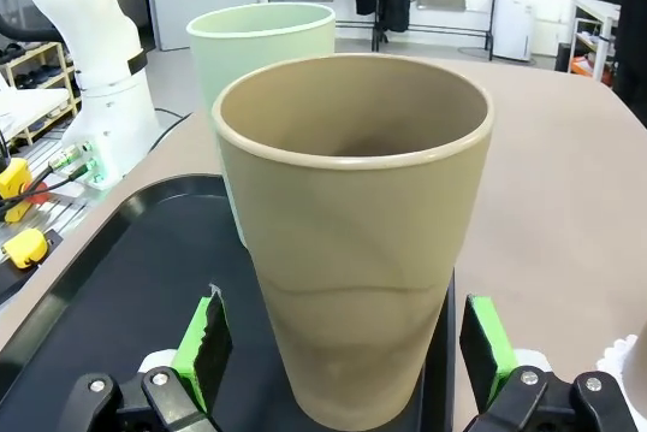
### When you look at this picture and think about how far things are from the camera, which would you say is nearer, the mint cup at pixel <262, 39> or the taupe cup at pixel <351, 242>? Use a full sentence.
Comparing how far the mint cup at pixel <262, 39> and the taupe cup at pixel <351, 242> are from the camera, the nearer is the taupe cup.

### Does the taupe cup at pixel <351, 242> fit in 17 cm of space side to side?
Yes.

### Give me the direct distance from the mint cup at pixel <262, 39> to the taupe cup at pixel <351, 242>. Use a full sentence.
Measured in 3D, the distance from the mint cup at pixel <262, 39> to the taupe cup at pixel <351, 242> is 13.1 cm.

